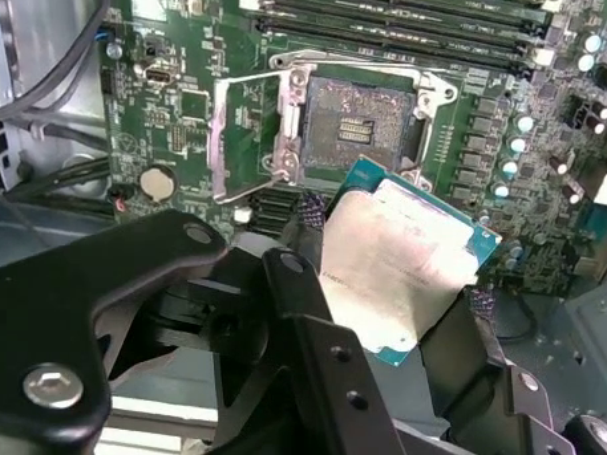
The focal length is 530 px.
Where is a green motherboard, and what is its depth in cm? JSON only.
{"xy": [484, 96], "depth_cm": 28.8}
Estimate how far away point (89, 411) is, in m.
0.061
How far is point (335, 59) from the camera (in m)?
0.278
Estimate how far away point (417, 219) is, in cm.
13.7
